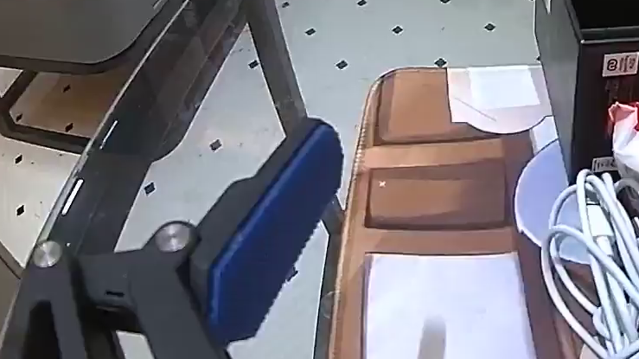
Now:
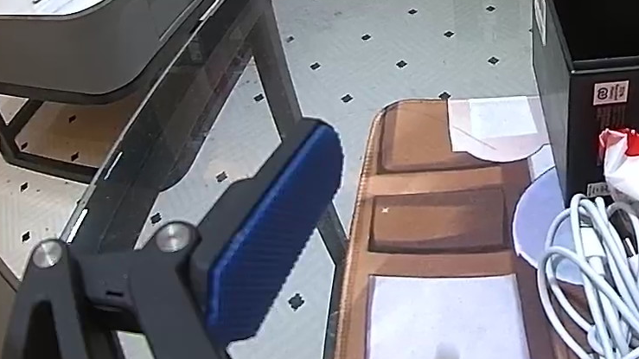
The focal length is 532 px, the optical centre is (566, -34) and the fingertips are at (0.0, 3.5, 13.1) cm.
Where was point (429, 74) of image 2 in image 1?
[425, 41]
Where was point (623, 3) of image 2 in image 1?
out of view
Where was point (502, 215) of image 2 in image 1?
[504, 190]
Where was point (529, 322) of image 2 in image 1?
[531, 303]
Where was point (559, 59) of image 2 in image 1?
[566, 27]
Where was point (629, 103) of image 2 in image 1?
out of view
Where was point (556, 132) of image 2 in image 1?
[559, 104]
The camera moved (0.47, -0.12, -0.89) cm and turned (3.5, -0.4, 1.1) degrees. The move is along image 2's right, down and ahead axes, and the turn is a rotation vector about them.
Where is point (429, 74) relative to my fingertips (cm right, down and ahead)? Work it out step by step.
In image 1: (425, 41)
Lens distortion: small
Without the rotation = (425, 41) rotated by (-3.5, 0.4, -1.1) degrees = (429, 77)
Disparity in y = 77 − 74 = 3 px, too small to triangulate
Estimated depth ≈ 31.6 cm
Right of the camera ≈ -8.4 cm
Down from the camera ≈ 6.7 cm
From the fingertips = (right, down, depth) − fingertips = (-8.4, 6.7, 31.6) − (0.0, 3.5, 13.1) = (-8.4, 3.2, 18.5) cm
Would closing now pinch that exact spot? no
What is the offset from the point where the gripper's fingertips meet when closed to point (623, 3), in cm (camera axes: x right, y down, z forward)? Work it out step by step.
In image 1: out of view, so can't triangulate
Estimated depth ≈ 30.6 cm
Right of the camera = (x − centre x) × depth ÷ focal length = (623 − 566) × 30.6 ÷ 532 = 3.3 cm
Down from the camera = (y − centre y) × depth ÷ focal length = (3 − (-34)) × 30.6 ÷ 532 = 2.1 cm
From the fingertips = (right, down, depth) − fingertips = (3.3, 2.1, 30.6) − (0.0, 3.5, 13.1) = (3.3, -1.4, 17.5) cm
Would closing now pinch that exact spot? no
